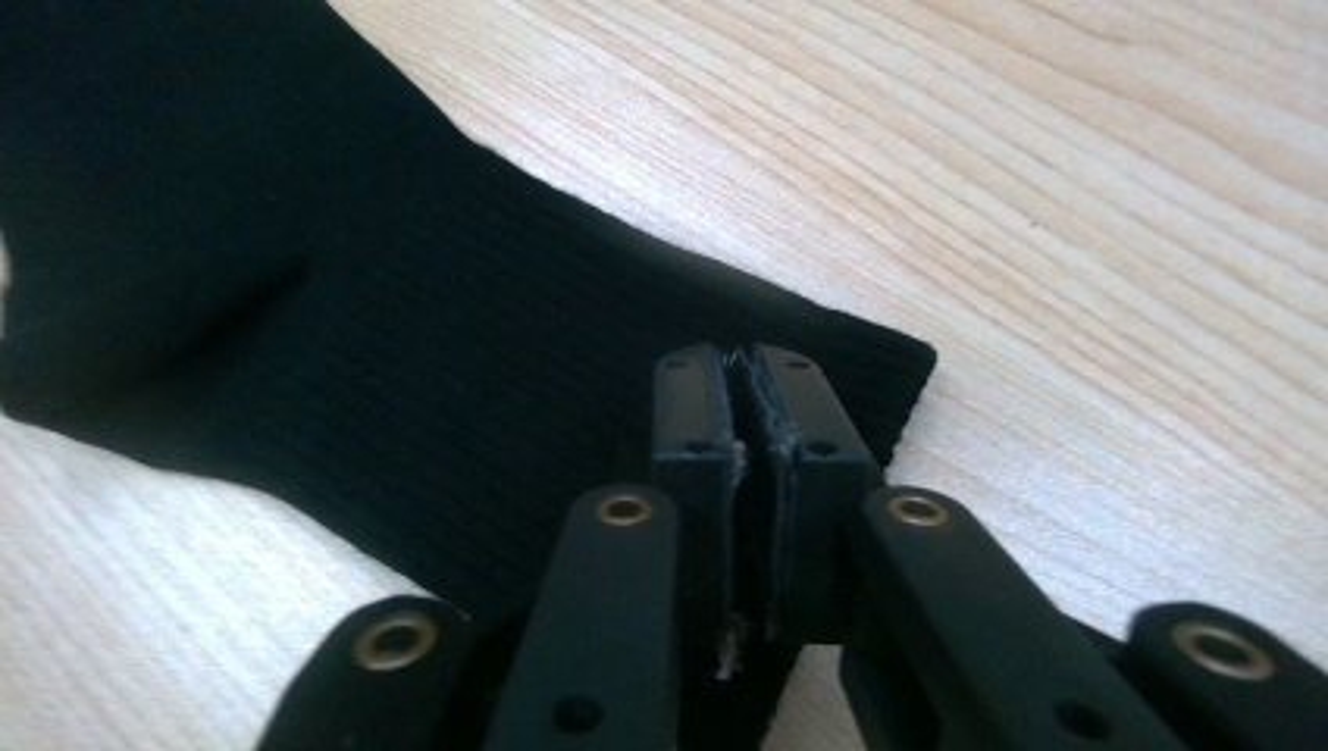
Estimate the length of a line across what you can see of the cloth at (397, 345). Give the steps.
Physical size ≈ 7.6 cm
Edges: (321, 520), (483, 150)
Size in pixels = √((483 - 321)² + (520 - 150)²) = 404 px
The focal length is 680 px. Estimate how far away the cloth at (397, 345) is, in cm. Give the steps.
Distance = focal length × physical size / size in pixels = 680 × 7.6 / 404 = 12.8 cm
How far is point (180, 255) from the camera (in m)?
0.108
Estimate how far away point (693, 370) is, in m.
0.092
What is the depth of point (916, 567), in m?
0.060
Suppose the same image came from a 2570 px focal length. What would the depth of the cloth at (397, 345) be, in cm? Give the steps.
Distance = focal length × physical size / size in pixels = 2570 × 7.6 / 404 = 48.3 cm
